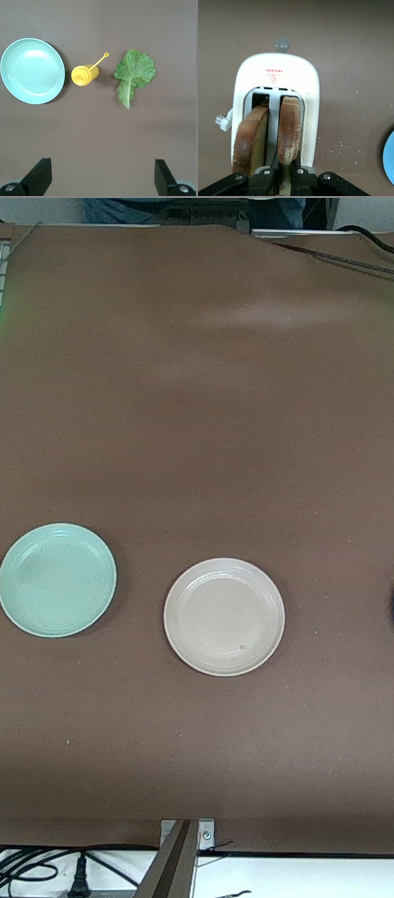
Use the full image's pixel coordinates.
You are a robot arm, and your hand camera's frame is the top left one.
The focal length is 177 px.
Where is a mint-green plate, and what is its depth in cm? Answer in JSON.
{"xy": [32, 71], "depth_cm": 54.9}
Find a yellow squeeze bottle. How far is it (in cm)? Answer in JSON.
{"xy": [84, 75], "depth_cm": 39.9}
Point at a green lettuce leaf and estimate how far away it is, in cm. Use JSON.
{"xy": [133, 73], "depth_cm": 52.6}
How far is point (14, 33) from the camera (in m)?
0.530
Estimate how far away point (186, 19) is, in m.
0.505
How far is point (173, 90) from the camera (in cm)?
55.3
